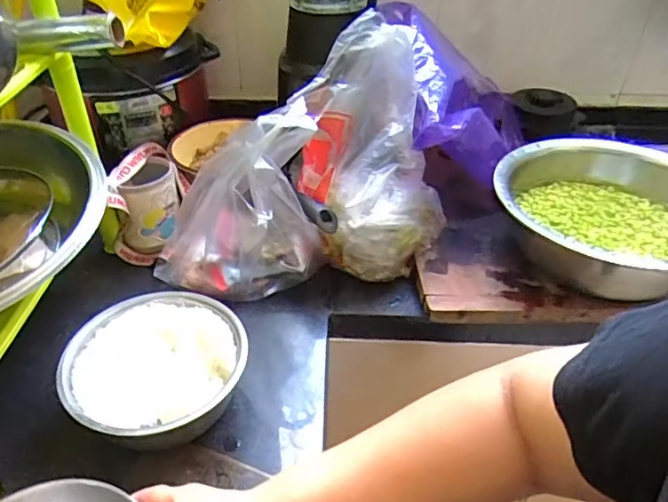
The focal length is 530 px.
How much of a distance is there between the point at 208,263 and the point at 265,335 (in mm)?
179

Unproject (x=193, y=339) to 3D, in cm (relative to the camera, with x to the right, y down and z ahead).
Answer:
(-15.5, 9.8, 57.9)

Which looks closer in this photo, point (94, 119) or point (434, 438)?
point (434, 438)

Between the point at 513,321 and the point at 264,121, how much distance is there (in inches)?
15.93

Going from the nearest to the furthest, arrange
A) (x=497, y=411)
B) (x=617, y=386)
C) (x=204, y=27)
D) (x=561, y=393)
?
1. (x=617, y=386)
2. (x=561, y=393)
3. (x=497, y=411)
4. (x=204, y=27)

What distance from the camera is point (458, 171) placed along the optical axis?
82.9 centimetres

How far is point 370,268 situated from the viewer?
73.2cm

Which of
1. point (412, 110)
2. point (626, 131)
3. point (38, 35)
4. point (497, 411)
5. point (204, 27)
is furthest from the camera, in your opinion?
point (626, 131)

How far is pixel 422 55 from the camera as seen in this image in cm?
75.8

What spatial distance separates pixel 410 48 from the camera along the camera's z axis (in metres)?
0.749

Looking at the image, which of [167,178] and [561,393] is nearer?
[561,393]

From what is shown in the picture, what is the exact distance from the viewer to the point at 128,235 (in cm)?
78.8

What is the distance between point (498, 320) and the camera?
2.267ft

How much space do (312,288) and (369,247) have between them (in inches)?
3.96

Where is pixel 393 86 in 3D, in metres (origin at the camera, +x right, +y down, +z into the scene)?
(0.083, -0.231, 0.749)

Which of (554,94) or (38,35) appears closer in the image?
(38,35)

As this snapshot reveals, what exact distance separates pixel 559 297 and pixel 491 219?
6.49 inches

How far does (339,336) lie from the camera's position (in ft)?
2.445

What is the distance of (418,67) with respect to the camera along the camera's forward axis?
749 millimetres

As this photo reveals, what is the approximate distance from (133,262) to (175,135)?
0.235 metres

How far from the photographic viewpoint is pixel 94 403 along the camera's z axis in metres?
0.540

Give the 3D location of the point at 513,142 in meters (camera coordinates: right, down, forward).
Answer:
(0.339, -0.205, 1.016)

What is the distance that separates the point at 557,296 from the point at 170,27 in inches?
27.16
